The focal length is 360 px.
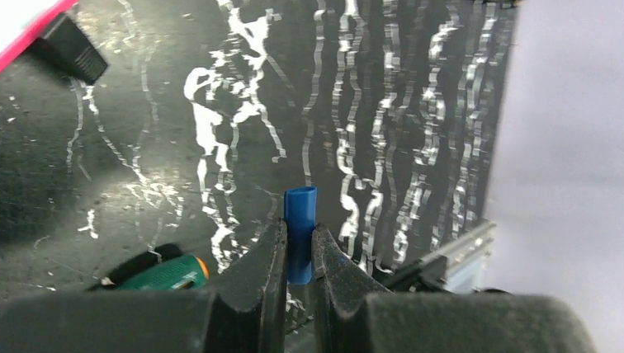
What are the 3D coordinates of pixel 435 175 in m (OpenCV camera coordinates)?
(0.157, -0.001, 0.458)

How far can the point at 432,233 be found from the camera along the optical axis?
488 mm

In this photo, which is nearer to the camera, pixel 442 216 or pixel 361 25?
pixel 361 25

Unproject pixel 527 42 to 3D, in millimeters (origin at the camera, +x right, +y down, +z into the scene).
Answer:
(345, -215, 580)

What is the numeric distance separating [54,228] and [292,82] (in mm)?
173

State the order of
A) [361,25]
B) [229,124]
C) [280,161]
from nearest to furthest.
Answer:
[229,124] < [280,161] < [361,25]

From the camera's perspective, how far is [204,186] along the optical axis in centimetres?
22.6

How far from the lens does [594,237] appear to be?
1.805ft

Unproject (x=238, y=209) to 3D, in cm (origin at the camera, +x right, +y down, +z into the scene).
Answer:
(-5.2, 2.3, 24.8)

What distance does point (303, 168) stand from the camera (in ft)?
0.939

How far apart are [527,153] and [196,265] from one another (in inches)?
23.22

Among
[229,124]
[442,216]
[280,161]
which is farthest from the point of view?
[442,216]

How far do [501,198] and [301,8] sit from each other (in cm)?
54.1

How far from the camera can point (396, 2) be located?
33.2 cm

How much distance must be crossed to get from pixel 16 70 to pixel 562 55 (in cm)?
66.3

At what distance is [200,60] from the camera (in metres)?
0.209

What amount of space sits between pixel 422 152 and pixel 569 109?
1.006 feet

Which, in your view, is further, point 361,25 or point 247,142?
point 361,25

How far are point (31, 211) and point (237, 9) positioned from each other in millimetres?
158

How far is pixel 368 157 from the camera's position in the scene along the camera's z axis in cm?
34.7

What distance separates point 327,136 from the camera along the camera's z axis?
300mm

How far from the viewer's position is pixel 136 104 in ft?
0.617

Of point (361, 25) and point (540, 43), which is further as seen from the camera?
point (540, 43)
